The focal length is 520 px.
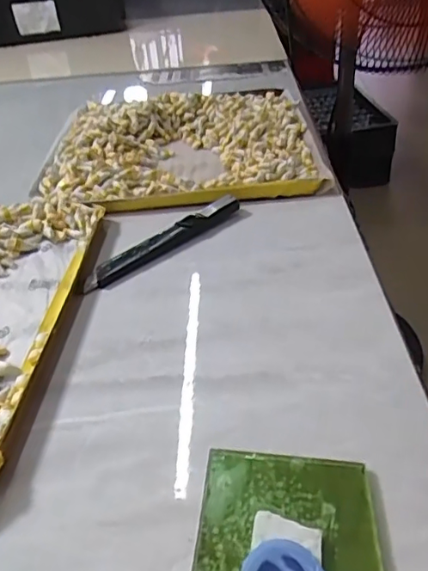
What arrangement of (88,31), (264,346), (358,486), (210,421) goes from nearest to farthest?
(358,486), (210,421), (264,346), (88,31)

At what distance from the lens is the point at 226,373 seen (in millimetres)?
265

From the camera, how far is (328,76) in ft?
6.565

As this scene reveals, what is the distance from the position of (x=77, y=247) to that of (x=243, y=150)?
17.4cm

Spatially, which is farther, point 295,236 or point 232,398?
point 295,236

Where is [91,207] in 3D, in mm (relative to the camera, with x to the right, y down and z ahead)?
(-91, -58, 391)

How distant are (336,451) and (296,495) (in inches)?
1.17

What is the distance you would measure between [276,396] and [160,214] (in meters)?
0.197

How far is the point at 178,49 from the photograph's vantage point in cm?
108.1

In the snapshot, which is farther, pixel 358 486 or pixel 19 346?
pixel 19 346

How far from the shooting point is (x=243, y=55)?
3.565ft

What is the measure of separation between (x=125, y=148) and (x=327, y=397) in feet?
1.027

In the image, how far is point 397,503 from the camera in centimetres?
20.6

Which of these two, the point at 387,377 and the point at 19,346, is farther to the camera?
the point at 19,346

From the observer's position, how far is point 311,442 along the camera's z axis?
0.231 m

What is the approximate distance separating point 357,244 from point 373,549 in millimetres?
200

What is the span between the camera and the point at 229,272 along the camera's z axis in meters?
0.328

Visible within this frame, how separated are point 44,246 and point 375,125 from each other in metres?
1.640

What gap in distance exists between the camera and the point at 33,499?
223 mm

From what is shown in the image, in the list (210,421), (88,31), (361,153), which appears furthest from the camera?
(361,153)

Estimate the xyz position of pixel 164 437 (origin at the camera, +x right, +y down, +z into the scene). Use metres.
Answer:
(-0.022, 0.068, 0.240)

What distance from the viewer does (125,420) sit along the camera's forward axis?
0.249m

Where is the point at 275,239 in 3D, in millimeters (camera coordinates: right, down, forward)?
(42, -32, 357)
